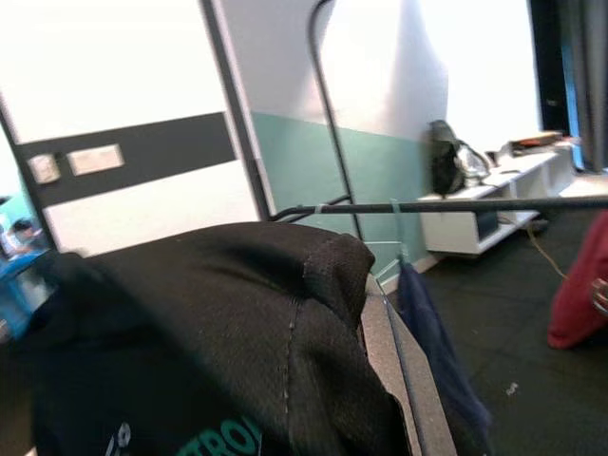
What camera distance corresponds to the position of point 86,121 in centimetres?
126.2

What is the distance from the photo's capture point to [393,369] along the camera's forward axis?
0.072 meters

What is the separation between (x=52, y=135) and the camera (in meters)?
1.206

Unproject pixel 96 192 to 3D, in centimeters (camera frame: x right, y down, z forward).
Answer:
(-69.7, -10.0, 128.6)

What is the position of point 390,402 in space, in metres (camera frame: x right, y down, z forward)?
(0.016, 0.033, 0.069)

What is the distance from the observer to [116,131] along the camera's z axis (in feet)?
4.357

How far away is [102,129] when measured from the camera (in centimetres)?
130.0

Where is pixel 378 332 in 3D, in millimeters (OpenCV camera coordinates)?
(15, 22, 77)

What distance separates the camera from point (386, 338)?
0.249 ft

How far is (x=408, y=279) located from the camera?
0.769 meters

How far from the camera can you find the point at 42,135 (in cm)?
118.9

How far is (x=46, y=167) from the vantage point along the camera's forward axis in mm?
1204
